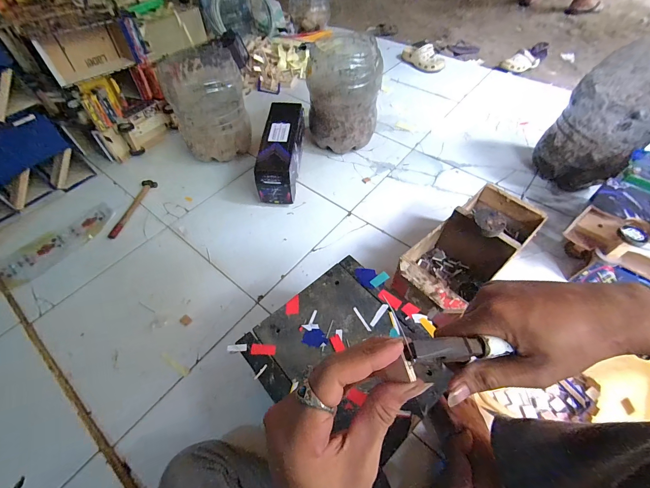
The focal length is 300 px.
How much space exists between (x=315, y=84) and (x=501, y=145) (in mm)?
720

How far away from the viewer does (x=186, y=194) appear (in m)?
0.970

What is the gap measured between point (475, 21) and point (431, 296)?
226.5 centimetres

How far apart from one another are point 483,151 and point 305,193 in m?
0.681

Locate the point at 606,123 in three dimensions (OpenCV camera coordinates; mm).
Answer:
(725, -310, 784)

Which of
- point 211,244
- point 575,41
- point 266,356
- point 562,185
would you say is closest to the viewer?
point 266,356

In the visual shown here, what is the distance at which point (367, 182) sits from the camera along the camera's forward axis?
1.018 meters

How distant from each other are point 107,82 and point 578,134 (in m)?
1.424

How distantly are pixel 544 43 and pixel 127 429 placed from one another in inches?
95.13

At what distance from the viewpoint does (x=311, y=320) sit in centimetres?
53.1

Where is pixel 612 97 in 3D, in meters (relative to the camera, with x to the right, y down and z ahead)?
(0.862, -0.440, 0.913)

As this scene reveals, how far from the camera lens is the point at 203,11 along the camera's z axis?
1.483 metres

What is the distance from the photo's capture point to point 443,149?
3.683 ft

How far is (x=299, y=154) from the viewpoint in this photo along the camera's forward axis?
0.980m

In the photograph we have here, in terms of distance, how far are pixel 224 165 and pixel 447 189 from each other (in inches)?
29.99

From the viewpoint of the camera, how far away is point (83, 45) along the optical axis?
0.903m

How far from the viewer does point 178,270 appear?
2.653 ft

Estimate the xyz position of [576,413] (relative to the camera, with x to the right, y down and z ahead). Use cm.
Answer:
(50.1, 33.7, 61.2)

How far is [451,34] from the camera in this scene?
189.5 cm

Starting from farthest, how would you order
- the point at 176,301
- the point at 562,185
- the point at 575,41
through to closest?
1. the point at 575,41
2. the point at 562,185
3. the point at 176,301

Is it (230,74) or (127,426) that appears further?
(230,74)

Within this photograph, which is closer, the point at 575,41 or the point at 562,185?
the point at 562,185
